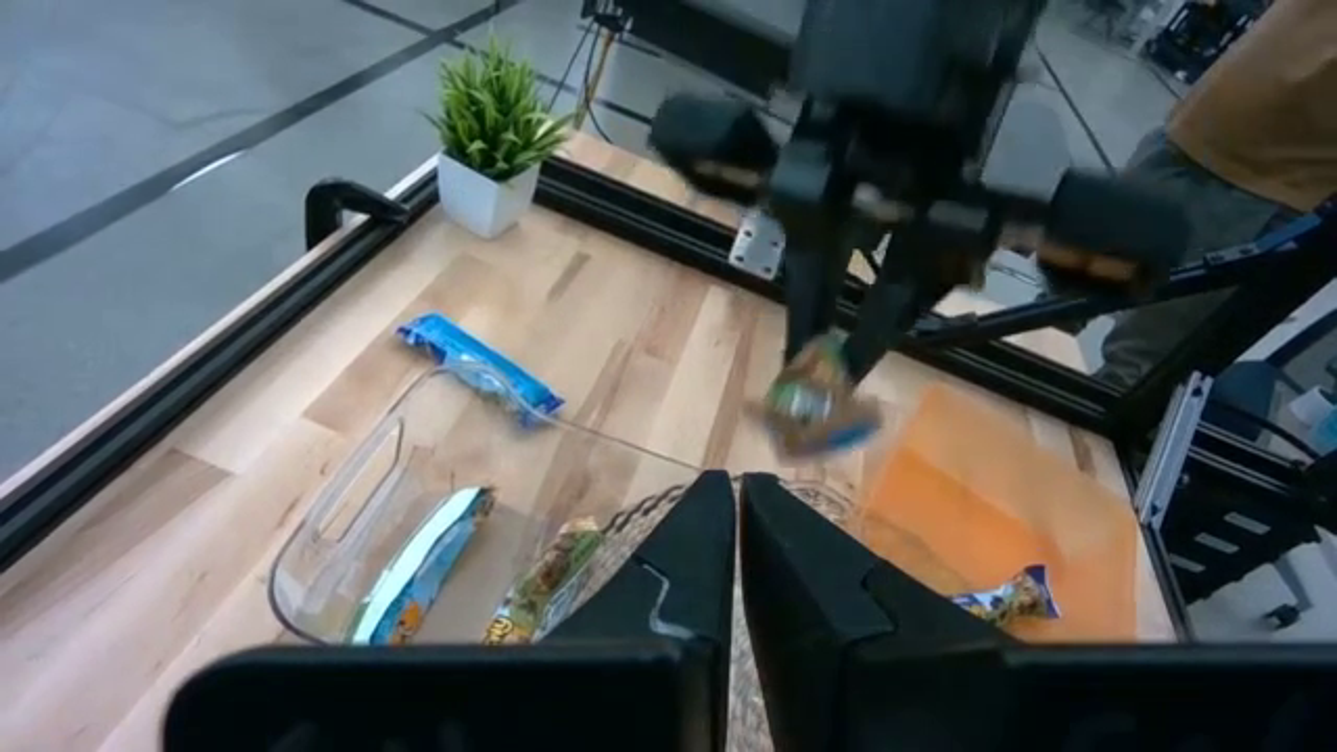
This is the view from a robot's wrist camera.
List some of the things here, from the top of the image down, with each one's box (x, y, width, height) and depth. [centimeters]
green potted plant: [426, 40, 144, 198]; 54.9 cm
blue snack package: [397, 313, 167, 115]; 49.7 cm
clear plastic bin: [269, 370, 431, 273]; 46.2 cm
orange cloth: [852, 386, 287, 255]; 57.0 cm
wicker basket: [579, 483, 273, 269]; 43.1 cm
blue snack package: [349, 487, 146, 158]; 35.0 cm
blue snack package: [951, 564, 110, 63]; 47.9 cm

